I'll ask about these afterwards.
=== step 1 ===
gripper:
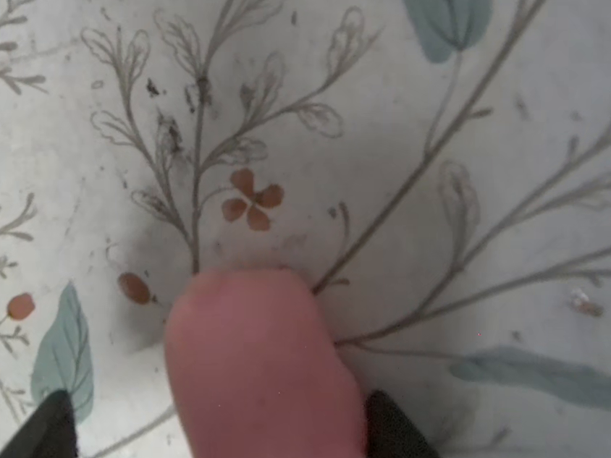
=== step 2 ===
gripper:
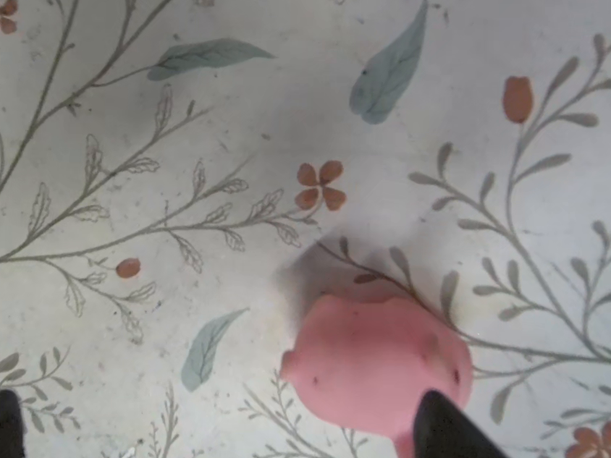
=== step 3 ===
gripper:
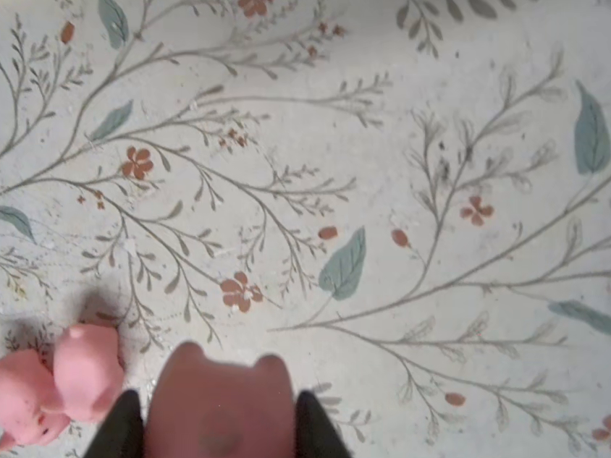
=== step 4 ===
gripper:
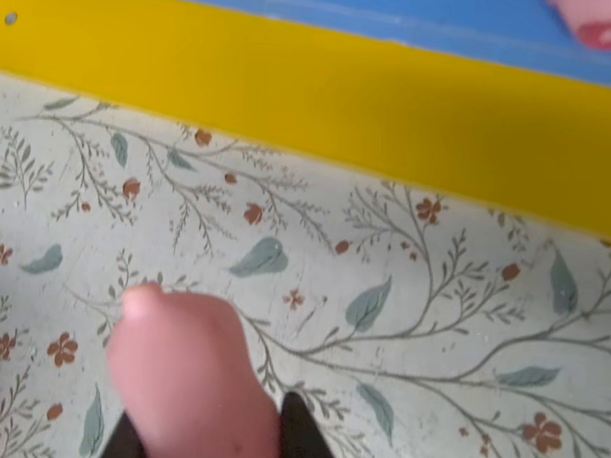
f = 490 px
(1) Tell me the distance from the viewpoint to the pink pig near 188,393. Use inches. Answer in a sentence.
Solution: From the look of it, the pink pig near 188,393 is 3.1 in from the camera.
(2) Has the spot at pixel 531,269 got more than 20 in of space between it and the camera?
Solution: Nope.
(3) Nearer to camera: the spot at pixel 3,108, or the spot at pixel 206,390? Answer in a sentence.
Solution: Depth-wise, of the spot at pixel 3,108 and the spot at pixel 206,390, the nearer is the spot at pixel 206,390.
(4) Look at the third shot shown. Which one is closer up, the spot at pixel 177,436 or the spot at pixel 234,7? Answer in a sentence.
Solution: Of the spot at pixel 177,436 and the spot at pixel 234,7, nearest the camera position is the spot at pixel 177,436.
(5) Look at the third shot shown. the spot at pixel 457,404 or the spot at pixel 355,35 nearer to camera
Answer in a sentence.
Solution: For the spot at pixel 457,404 versus the spot at pixel 355,35, closer to the camera is the spot at pixel 355,35.
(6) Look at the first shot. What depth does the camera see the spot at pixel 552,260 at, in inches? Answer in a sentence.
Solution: The distance from the camera to the spot at pixel 552,260 is 3.8 in.
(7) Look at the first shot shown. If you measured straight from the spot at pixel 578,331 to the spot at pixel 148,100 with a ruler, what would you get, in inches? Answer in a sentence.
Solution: Measured in 3D, the distance from the spot at pixel 578,331 to the spot at pixel 148,100 is 3.5 in.
